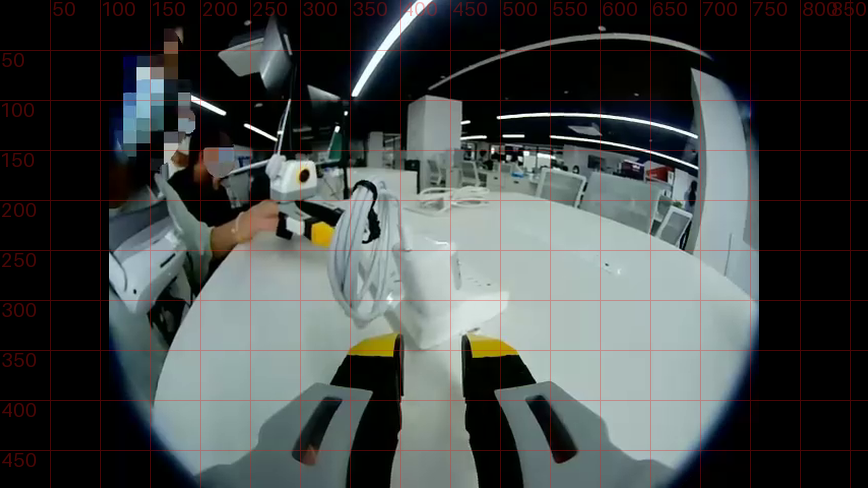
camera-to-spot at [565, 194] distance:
155.9 centimeters.
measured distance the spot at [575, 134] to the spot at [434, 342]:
557.0 centimeters.
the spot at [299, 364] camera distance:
11.7 centimeters.
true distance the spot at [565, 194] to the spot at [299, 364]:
196.3 centimeters.
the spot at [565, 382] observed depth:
10.7 centimeters.
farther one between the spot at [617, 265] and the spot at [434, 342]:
The spot at [617, 265].
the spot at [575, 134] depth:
375.9 centimeters.
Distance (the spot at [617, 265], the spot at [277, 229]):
59.0 centimeters.
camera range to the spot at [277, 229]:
28.8 centimeters.
